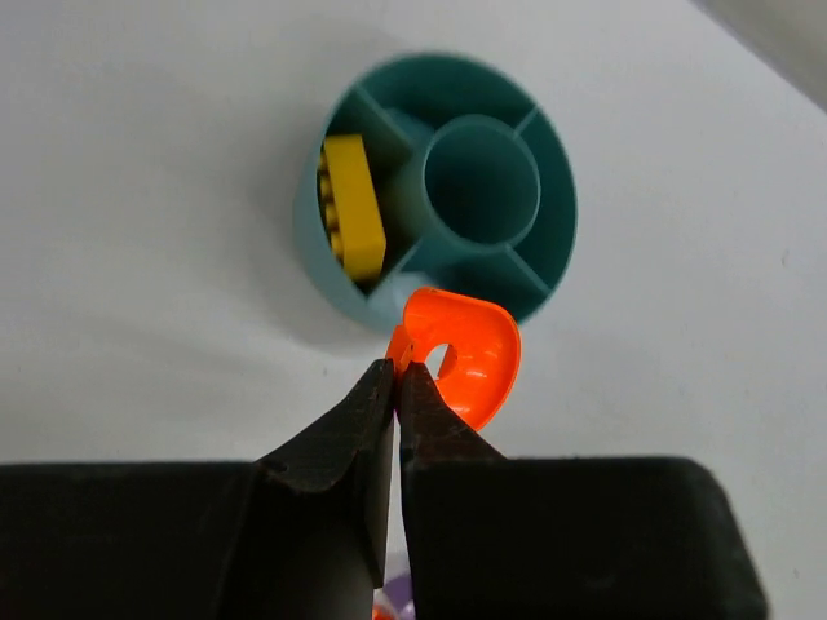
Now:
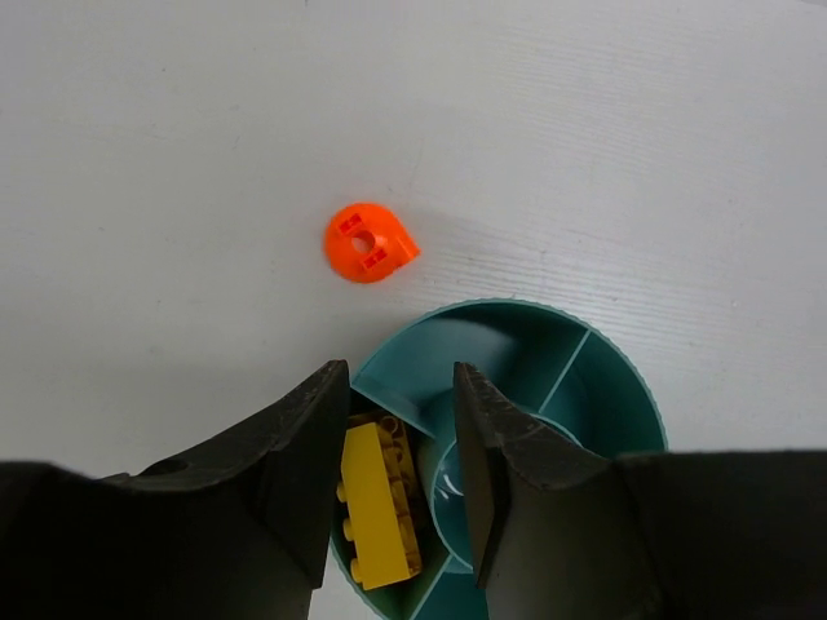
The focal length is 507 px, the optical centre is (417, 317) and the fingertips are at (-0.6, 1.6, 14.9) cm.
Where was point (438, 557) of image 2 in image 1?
[398, 251]
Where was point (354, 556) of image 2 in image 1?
[337, 231]
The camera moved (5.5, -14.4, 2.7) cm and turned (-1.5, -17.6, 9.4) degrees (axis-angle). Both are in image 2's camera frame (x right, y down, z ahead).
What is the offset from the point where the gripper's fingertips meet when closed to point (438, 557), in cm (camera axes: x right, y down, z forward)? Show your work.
In image 1: (398, 251)
Lens distortion: small
Without the rotation = (398, 251) rotated by (1.5, 17.6, -9.4) degrees = (544, 226)
Parallax in y = 226 - 557 = -331 px
Pixels from centre = 226 - 317 = -91 px
Depth = (focal length * move down - pixels from centre * move ahead) / parallax = (507 * (-14.4) - (-91) * 2.7) / (-331) = (-7300.8 - (-245.7)) / (-331) = -7055.1 / (-331) = 21.3 cm
Right of the camera = (x - centre x) * depth / focal length = (438 - 417) * 21.3 / 507 = 0.9 cm
Down from the camera = (y - centre y) * depth / focal length = (557 - 317) * 21.3 / 507 = 10.1 cm
Offset = (right, down, depth) - fingertips = (0.9, 10.1, 21.3) - (-0.6, 1.6, 14.9) = (1.5, 8.5, 6.4) cm
Is that point where the fingertips would close? no
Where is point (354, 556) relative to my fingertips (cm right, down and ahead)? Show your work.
In image 1: (337, 231)
Lens distortion: small
Without the rotation = (337, 231) rotated by (1.5, 17.6, -9.4) degrees = (479, 219)
Parallax in y = 219 - 556 = -337 px
Pixels from centre = 219 - 317 = -98 px
Depth = (focal length * move down - pixels from centre * move ahead) / parallax = (507 * (-14.4) - (-98) * 2.7) / (-337) = (-7300.8 - (-264.6)) / (-337) = -7036.2 / (-337) = 20.9 cm
Right of the camera = (x - centre x) * depth / focal length = (354 - 417) * 20.9 / 507 = -2.6 cm
Down from the camera = (y - centre y) * depth / focal length = (556 - 317) * 20.9 / 507 = 9.9 cm
Offset = (right, down, depth) - fingertips = (-2.6, 9.9, 20.9) - (-0.6, 1.6, 14.9) = (-2.0, 8.3, 6.0) cm
Is that point where the fingertips would close? no
